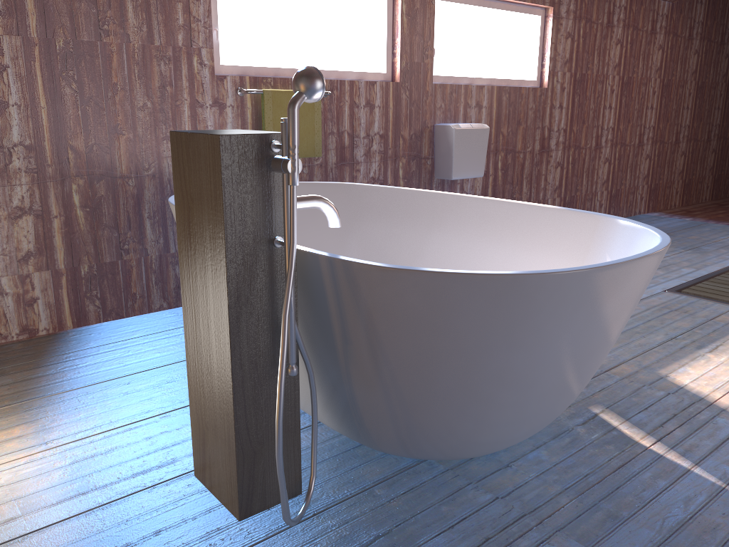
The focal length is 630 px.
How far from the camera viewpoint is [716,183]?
23.8 feet

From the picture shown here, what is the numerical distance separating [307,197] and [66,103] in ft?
5.53

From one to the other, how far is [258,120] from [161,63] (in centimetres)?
58

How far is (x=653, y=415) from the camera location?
2153 mm

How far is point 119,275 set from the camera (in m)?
3.07

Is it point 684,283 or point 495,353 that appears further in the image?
point 684,283

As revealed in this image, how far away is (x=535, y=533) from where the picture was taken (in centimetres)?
155

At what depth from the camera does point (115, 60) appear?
286 centimetres

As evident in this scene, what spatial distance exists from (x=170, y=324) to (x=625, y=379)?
2.03 metres

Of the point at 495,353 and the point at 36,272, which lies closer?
the point at 495,353

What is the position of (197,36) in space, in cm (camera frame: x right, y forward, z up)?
(-81, 308, 115)

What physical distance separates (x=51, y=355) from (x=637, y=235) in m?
2.32

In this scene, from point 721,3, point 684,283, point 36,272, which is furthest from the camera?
point 721,3

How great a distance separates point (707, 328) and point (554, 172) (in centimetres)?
242

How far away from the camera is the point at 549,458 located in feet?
6.19

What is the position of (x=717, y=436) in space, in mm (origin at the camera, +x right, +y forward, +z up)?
(1127, 2013, -521)

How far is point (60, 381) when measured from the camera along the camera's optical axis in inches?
94.4

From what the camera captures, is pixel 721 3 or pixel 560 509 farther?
pixel 721 3

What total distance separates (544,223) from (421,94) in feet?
6.49

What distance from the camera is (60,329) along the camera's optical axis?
9.66 ft

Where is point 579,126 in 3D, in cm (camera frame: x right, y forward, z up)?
(180, 527, 123)

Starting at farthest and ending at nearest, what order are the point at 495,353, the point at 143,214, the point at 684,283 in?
1. the point at 684,283
2. the point at 143,214
3. the point at 495,353

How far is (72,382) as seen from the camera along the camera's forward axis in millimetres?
2386
